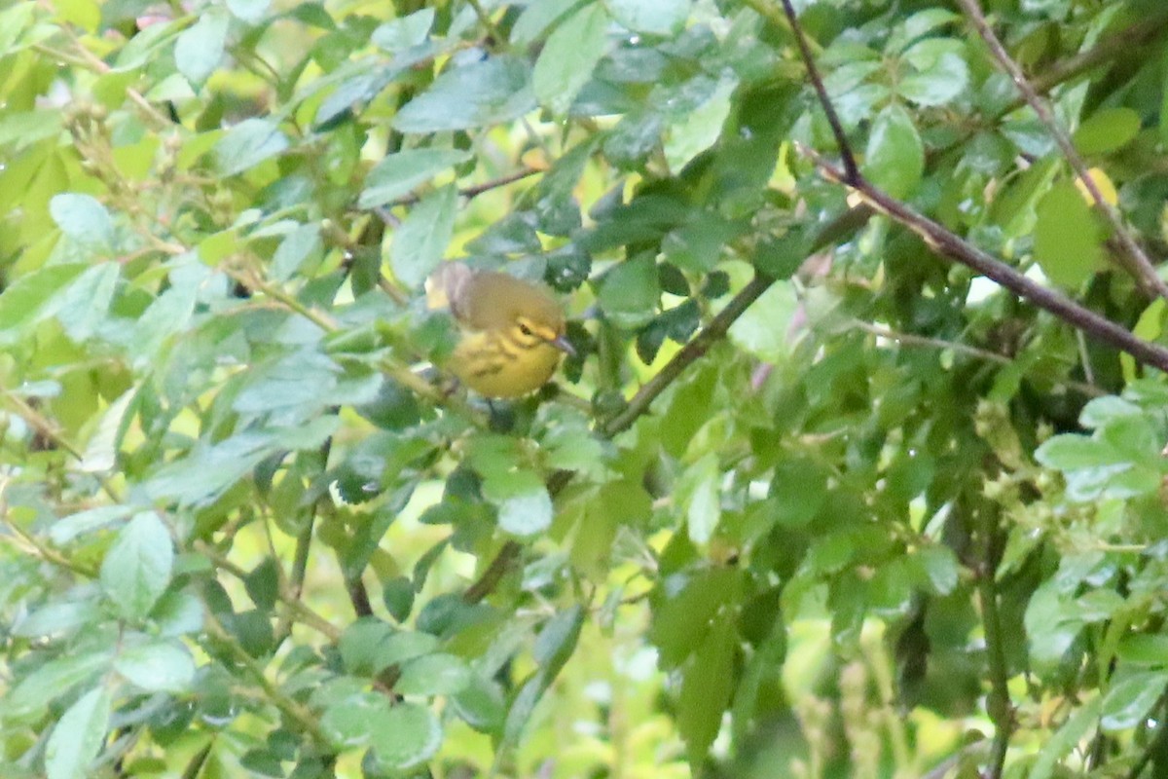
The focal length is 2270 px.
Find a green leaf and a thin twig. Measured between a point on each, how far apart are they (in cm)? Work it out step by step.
Green leaf: at (707, 690), depth ≈ 94.2 cm
Thin twig: at (965, 350), depth ≈ 87.2 cm
Offset in the image plane ≈ 17.0 cm
Depth offset = 94.2 - 87.2 = 7.0 cm
Total distance = √(offset in the image plane² + depth offset²) = √(17.0² + 7.0²) = 18.4 cm
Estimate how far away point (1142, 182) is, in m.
0.901
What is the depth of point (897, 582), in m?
0.867
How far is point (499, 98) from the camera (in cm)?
80.4
